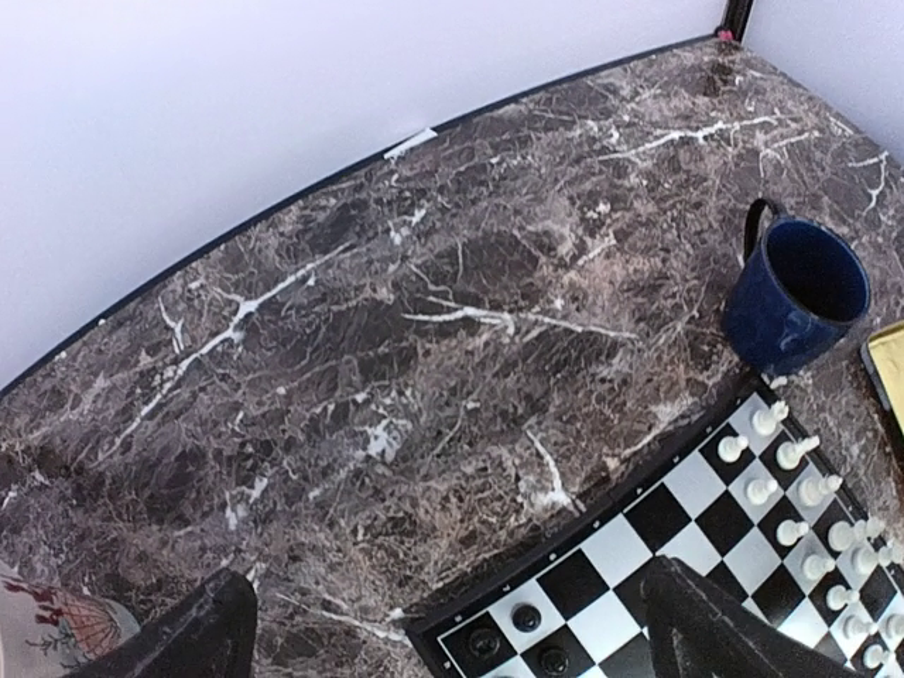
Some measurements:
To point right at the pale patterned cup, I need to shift 21.9cm to the left and 15.3cm down.
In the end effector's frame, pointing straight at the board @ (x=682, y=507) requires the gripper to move down.
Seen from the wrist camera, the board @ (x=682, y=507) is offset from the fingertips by 14.2cm to the right.
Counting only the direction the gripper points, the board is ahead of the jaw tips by 13.0cm.
